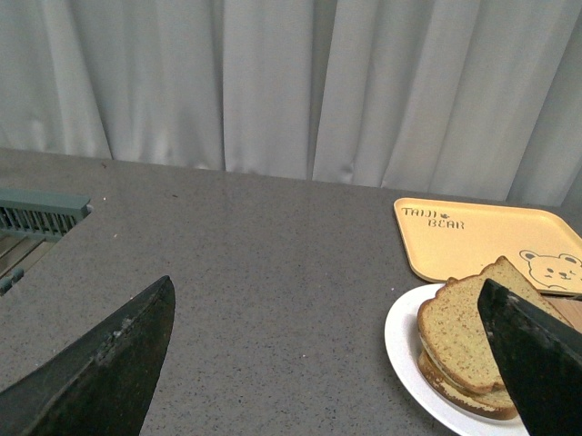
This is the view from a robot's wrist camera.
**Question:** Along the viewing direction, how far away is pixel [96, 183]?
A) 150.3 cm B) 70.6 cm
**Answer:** B)

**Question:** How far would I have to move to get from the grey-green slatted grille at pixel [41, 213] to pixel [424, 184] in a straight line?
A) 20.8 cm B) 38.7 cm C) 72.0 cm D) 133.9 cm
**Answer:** C)

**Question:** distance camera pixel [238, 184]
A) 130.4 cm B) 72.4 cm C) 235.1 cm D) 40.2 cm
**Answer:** B)

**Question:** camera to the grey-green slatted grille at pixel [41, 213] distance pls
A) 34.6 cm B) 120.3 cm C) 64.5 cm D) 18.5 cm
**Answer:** C)

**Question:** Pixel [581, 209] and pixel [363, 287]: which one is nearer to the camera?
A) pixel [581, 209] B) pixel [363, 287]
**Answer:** B)

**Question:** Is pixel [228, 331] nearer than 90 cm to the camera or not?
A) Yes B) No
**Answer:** A)

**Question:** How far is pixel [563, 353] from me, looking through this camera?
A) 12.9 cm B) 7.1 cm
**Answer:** B)

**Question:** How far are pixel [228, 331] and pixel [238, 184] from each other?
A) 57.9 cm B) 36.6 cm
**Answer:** B)

